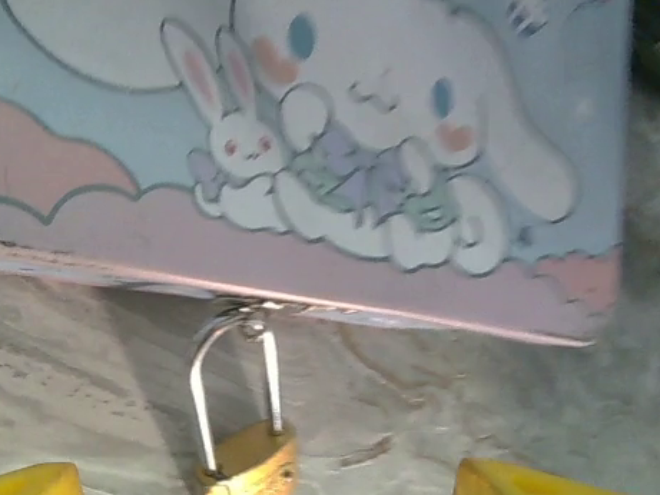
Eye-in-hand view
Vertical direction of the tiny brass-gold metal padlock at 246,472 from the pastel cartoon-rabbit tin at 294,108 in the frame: down
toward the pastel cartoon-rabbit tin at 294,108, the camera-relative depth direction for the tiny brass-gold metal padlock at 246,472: closer
